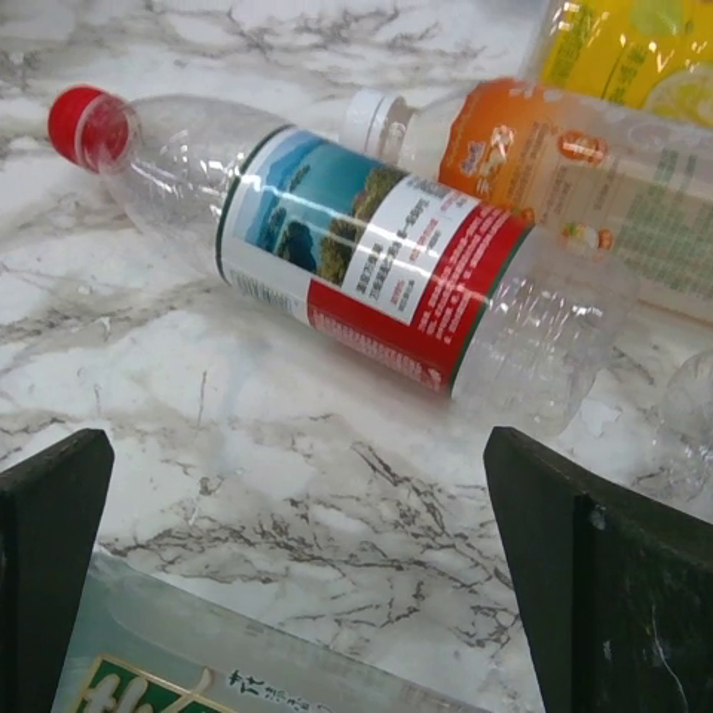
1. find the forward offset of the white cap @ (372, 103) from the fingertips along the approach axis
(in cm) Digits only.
15.2
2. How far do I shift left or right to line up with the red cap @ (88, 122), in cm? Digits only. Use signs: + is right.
-8.2
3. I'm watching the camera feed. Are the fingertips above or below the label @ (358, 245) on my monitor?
below
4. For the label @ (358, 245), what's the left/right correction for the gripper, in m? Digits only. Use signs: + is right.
0.019
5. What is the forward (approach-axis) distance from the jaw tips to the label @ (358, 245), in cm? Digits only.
6.9
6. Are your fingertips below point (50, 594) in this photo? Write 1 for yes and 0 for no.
0
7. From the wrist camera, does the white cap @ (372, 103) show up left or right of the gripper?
right
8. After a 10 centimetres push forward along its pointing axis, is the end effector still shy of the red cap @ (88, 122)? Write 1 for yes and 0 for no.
1
